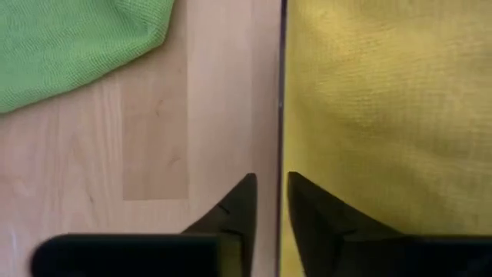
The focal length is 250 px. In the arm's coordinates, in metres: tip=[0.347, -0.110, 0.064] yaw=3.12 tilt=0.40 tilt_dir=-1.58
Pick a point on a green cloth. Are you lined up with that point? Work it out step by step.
Green cloth: pixel (71, 38)
Where the gripper would land: (261, 169)
Error right in the image ≈ -0.138 m
Error up in the image ≈ 0.094 m
Image right, in the arm's axes = (cos(yaw), sin(yaw)) = (cos(3.12), sin(3.12)) = (-1.000, 0.022)
Image up, in the arm's axes = (-sin(yaw), cos(yaw)) = (-0.022, -1.000)
Move = error right * image right + error up * image up = -0.138 * (-1.000, 0.022) + 0.094 * (-0.022, -1.000) = (0.136, -0.097) m
Goal = tip + move = (0.347, -0.110) + (0.136, -0.097) = (0.483, -0.207) m
Distance to move = sqrt(0.136^2 + (-0.097)^2) = 0.167 m
Lined up (within 0.02 m)? 0.167 >= 0.02, so no
